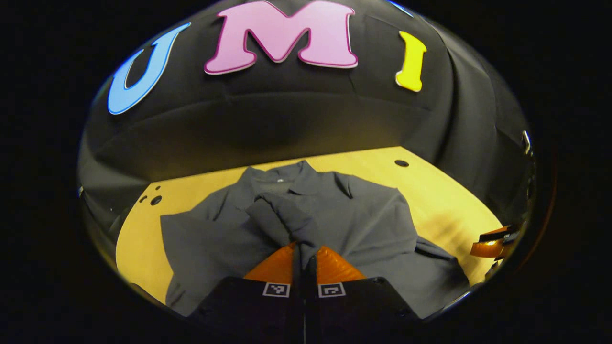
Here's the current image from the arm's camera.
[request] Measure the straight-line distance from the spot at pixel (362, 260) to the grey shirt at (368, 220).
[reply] 89 millimetres or so.
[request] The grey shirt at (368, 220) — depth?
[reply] Maybe 253 millimetres.
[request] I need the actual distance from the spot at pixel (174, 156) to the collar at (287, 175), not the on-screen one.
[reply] I'd say 365 millimetres.
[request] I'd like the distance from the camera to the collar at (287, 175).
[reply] Around 392 millimetres.
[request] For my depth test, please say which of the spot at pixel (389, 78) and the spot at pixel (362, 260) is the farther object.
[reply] the spot at pixel (389, 78)
